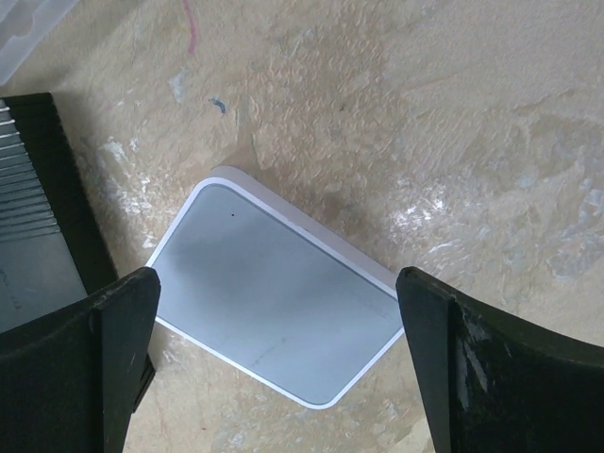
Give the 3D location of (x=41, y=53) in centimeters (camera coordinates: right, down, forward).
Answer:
(-10.1, -6.7, 15.4)

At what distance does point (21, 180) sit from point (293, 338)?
0.397 feet

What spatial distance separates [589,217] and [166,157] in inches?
7.15

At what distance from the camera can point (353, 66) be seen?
0.158 m

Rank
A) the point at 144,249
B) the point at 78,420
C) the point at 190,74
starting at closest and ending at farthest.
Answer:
the point at 78,420
the point at 190,74
the point at 144,249

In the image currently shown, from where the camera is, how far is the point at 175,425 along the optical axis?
0.217 metres

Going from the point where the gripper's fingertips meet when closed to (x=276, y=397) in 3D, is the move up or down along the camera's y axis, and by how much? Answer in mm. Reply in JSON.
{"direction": "down", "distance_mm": 61}

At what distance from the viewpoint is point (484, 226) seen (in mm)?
181

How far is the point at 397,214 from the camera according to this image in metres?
0.178

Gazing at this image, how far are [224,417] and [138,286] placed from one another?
0.395ft

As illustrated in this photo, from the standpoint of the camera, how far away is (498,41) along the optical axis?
0.513 ft

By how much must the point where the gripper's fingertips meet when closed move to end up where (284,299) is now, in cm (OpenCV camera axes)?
(0.2, 0.1, 1.8)

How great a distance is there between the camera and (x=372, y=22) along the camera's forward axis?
153 mm

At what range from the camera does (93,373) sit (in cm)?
9.3

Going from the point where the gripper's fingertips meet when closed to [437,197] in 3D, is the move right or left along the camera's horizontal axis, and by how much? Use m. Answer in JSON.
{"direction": "right", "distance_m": 0.066}

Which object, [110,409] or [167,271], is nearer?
[110,409]

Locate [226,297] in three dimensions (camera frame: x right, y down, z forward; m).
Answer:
(-0.031, 0.029, 0.165)

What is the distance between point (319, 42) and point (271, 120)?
0.034 metres

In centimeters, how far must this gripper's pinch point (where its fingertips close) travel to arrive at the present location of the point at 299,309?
2.2

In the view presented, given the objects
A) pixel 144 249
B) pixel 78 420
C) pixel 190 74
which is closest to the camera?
pixel 78 420

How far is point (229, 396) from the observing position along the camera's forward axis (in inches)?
8.29

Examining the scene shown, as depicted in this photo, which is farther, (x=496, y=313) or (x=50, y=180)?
(x=50, y=180)

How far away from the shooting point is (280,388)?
0.593 ft

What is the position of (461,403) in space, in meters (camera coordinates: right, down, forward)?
(0.037, 0.041, 0.096)

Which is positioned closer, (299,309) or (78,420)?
(78,420)

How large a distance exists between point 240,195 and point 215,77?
4.8 centimetres

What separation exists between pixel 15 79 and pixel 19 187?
0.153ft
